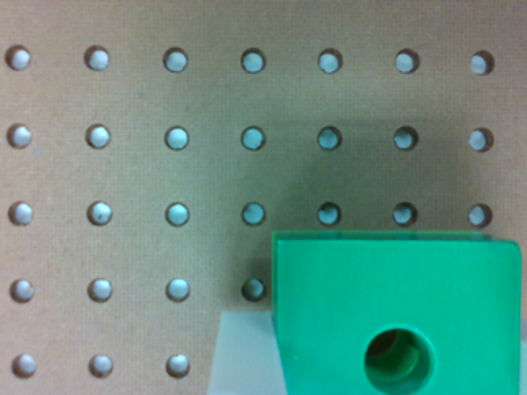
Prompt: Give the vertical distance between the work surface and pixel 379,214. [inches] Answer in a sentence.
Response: It's 0.0 inches up.

